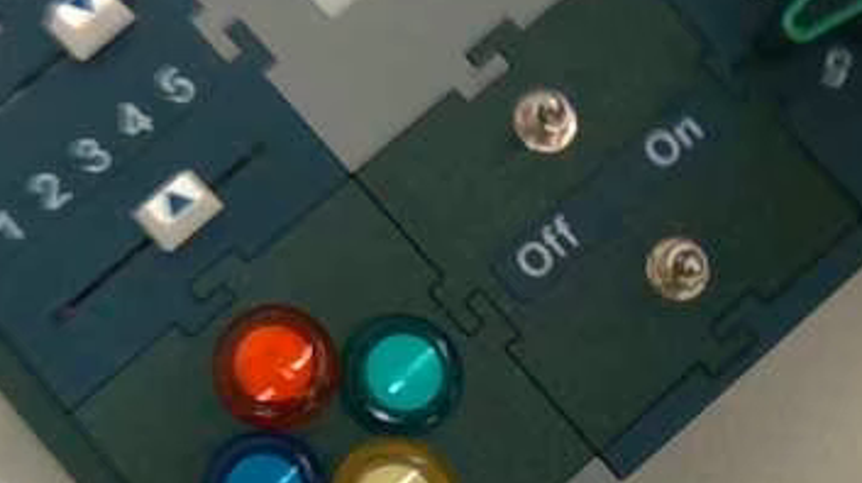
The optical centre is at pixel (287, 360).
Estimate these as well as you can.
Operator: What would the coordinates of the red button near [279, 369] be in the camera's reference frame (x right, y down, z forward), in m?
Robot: (-0.002, 0.002, 0.275)
